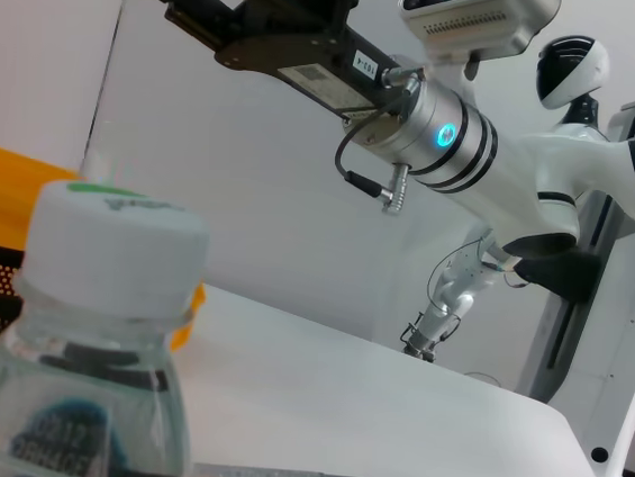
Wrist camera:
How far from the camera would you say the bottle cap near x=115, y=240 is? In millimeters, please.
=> 113 mm
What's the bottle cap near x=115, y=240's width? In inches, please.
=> 1.2 in
